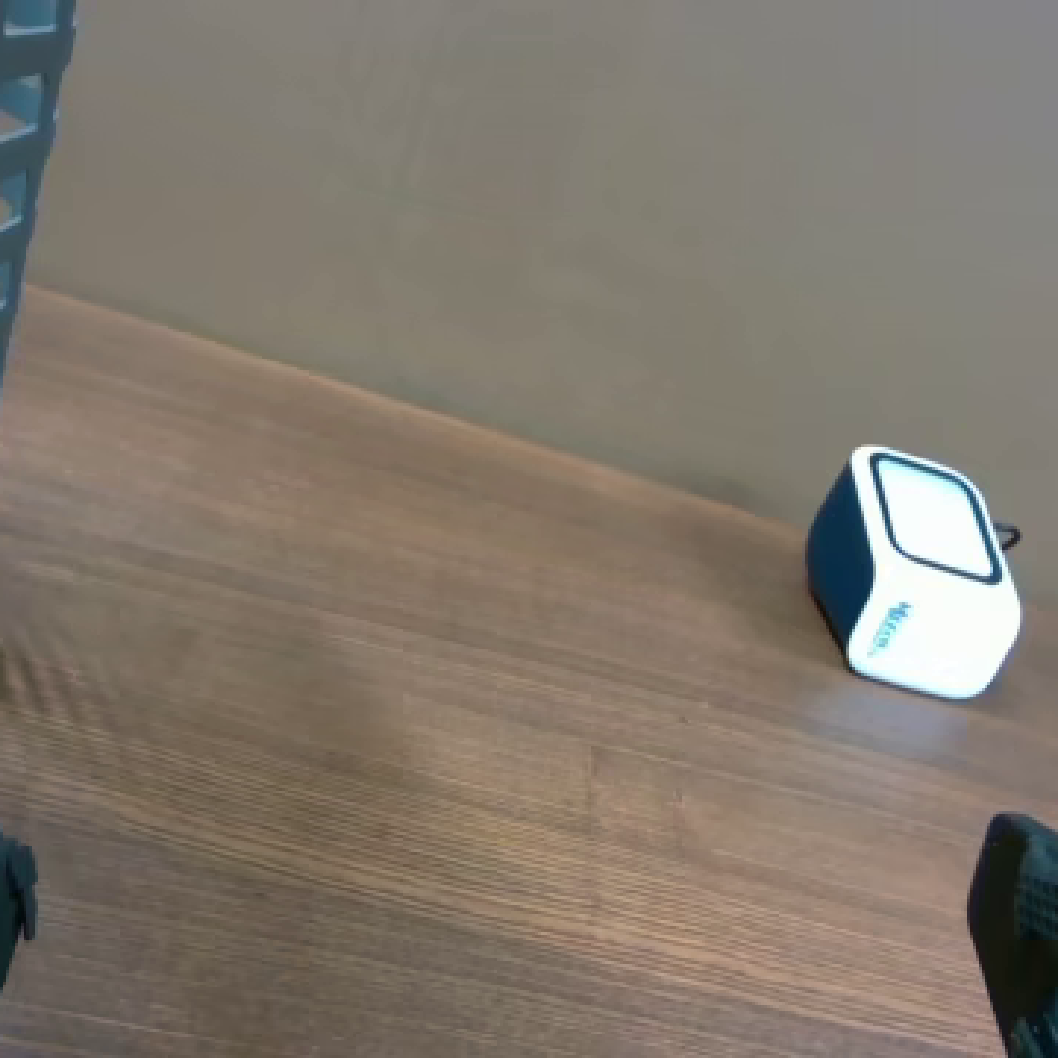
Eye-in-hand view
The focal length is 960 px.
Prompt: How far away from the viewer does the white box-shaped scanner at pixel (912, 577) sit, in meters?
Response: 0.49

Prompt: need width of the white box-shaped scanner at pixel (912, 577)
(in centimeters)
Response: 12

